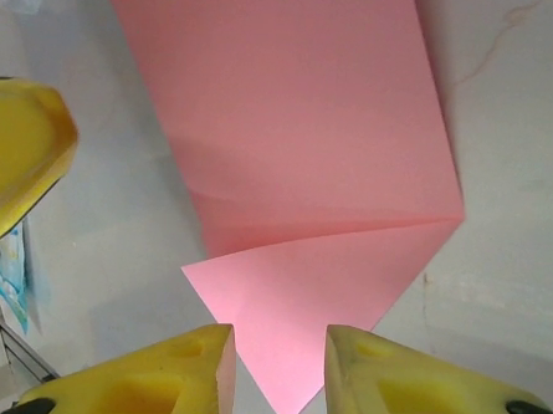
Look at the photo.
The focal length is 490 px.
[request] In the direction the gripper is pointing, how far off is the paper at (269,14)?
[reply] around 3.7 inches
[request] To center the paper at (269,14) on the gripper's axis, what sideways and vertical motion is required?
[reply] left by 0.1 inches, up by 1.9 inches
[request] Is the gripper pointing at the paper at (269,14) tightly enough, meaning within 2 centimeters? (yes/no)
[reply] no
